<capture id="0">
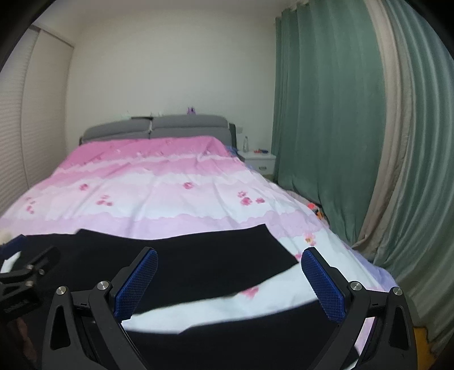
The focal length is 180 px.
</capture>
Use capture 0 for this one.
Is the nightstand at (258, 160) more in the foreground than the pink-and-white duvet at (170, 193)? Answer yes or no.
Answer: no
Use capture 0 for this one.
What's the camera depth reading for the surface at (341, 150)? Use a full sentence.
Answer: The surface at (341, 150) appears at a camera distance of 3.9 ft.
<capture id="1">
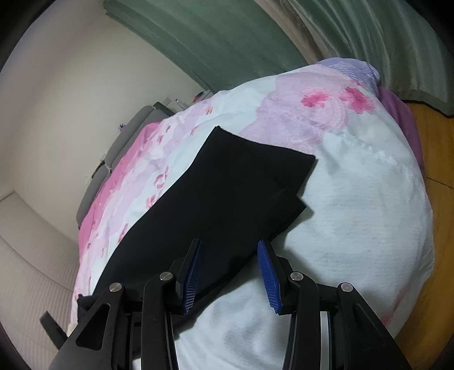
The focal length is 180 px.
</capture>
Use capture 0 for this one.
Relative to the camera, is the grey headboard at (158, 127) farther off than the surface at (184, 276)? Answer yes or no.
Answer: yes
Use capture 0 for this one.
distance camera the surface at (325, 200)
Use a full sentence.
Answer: The surface at (325, 200) has a depth from the camera of 4.7 ft.
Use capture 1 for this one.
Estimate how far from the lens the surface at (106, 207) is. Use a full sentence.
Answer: Relative to the camera, the surface at (106, 207) sits at a depth of 2.8 ft.
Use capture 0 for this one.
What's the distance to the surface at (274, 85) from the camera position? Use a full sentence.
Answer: Looking through the camera, the surface at (274, 85) is about 6.6 ft away.
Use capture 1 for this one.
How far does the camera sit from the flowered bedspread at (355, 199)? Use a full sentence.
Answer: The flowered bedspread at (355, 199) has a depth from the camera of 0.4 ft.
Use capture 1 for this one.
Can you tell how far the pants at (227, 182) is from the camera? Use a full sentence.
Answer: Along the camera's viewing axis, the pants at (227, 182) are 0.6 ft out.
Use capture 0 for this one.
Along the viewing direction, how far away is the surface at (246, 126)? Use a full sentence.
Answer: The estimated depth of the surface at (246, 126) from the camera is 7.2 ft.
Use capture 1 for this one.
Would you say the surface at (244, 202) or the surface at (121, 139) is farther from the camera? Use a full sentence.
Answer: In terms of distance to the camera, between the surface at (244, 202) and the surface at (121, 139) the larger belongs to the surface at (121, 139).
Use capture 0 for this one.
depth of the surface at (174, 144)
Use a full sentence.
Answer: The z-distance from the camera to the surface at (174, 144) is 4.6 ft.
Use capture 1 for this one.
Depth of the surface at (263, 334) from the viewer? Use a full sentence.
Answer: The distance between the camera and the surface at (263, 334) comes out to 0.3 ft.
